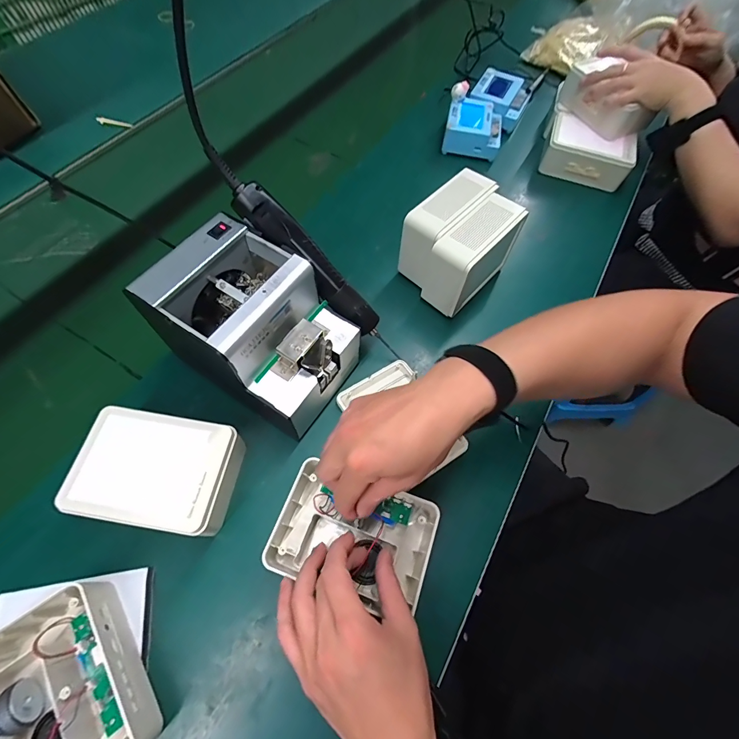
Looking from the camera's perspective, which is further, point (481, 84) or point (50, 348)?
point (481, 84)

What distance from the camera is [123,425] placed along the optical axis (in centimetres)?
36.8

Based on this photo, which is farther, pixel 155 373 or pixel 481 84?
pixel 481 84

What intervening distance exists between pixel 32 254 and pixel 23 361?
0.605 feet

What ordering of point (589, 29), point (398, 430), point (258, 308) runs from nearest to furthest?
1. point (398, 430)
2. point (258, 308)
3. point (589, 29)

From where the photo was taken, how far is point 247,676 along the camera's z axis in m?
0.328

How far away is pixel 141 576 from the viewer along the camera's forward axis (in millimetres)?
356

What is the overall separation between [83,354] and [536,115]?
0.919 metres

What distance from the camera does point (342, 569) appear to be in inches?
10.98

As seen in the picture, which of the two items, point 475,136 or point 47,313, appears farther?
point 475,136

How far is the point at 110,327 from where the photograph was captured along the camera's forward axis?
0.491 meters

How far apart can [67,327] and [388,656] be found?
0.540 meters

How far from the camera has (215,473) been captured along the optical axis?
13.94 inches

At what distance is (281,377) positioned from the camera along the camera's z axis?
1.221 ft

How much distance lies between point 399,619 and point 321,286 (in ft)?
1.053

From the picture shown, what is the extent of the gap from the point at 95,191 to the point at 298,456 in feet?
1.795

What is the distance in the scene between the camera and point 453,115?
2.107 ft

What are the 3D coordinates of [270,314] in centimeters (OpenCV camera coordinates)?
(-9.1, -5.1, 33.9)

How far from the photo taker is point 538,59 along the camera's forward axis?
2.591 ft

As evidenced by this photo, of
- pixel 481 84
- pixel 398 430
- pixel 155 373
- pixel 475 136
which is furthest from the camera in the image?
pixel 481 84

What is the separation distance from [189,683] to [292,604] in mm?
137

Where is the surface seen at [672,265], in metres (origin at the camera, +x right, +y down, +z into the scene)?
(0.595, -0.205, 0.724)

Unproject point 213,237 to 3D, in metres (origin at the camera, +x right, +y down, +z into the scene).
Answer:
(-0.153, -0.129, 0.361)
